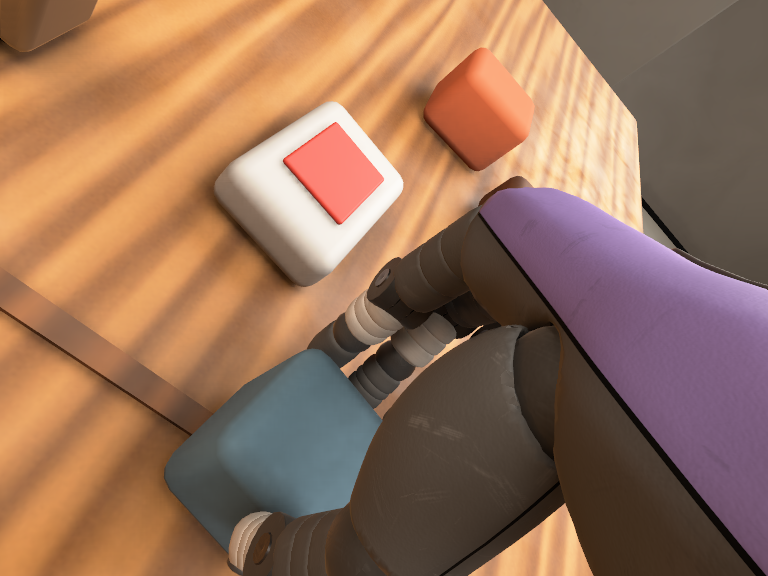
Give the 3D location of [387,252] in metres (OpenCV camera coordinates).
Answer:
(0.002, -0.019, 0.295)

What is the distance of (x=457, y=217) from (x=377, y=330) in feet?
0.67

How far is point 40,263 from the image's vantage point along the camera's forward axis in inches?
7.01

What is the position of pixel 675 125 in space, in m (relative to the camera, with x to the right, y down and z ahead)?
(1.463, -0.815, 2.799)

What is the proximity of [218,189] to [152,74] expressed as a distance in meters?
0.06

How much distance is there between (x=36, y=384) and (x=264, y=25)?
0.23m

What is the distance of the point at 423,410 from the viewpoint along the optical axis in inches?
3.43

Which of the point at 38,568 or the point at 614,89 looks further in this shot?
the point at 614,89

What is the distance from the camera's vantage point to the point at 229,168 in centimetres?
22.0

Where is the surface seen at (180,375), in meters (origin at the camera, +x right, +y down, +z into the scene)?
(-0.071, 0.030, 0.193)

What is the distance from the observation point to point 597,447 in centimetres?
6.5

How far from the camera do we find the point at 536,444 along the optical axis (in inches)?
3.09

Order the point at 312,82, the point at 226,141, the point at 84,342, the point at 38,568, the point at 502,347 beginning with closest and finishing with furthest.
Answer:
the point at 502,347, the point at 38,568, the point at 84,342, the point at 226,141, the point at 312,82

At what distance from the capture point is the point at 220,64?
10.60 inches

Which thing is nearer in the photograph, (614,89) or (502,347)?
(502,347)

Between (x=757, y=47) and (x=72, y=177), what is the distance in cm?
305.9

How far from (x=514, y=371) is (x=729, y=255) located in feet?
12.10

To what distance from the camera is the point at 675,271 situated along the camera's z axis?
0.254 ft

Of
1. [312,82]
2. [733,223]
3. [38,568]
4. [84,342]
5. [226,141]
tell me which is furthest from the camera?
[733,223]

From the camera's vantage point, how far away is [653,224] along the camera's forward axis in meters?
3.04

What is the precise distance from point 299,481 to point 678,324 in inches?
4.45

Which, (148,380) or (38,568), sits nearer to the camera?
(38,568)

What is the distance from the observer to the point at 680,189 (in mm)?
3016
